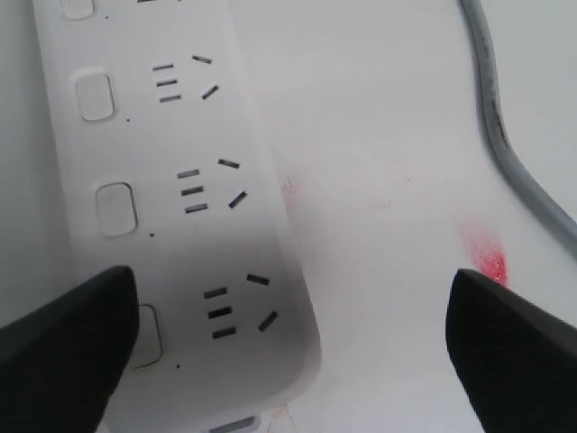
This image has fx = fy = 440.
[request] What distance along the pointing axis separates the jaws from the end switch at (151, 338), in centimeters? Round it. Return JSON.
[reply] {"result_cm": 1}
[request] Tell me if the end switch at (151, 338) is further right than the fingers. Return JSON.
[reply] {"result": false}
